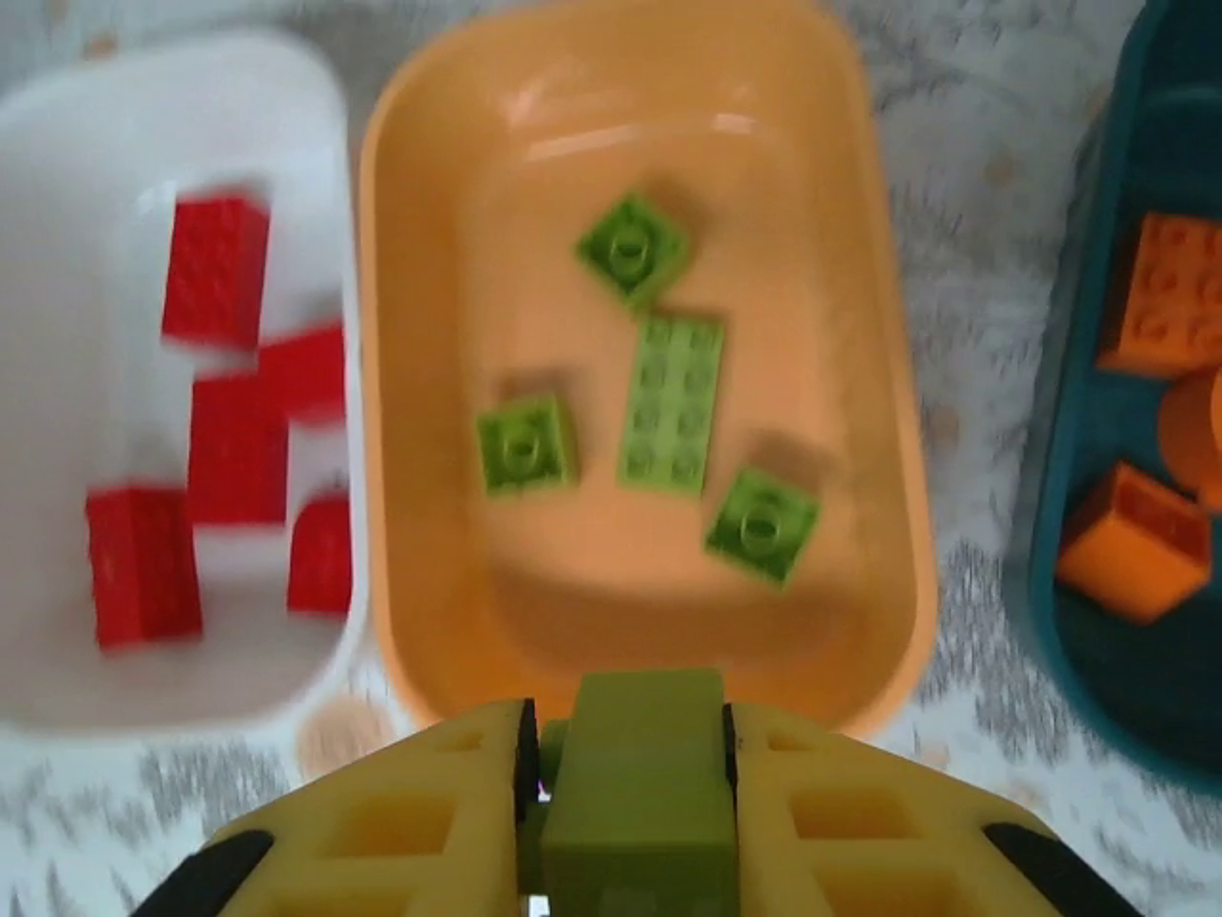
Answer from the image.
gripper aperture needed for the green brick at x=760, y=530 (cm)? Roughly is fine. Say it as you would aloud.
three centimetres
Estimate the camera's range to the orange lego brick at x=1165, y=325. Answer in cm. Roughly is fine. Say it as you would aloud.
twenty-four centimetres
Depth estimate for the dark teal container at x=1142, y=686, please. Answer in cm. Roughly is fine. Say it as you would aloud.
twenty-four centimetres
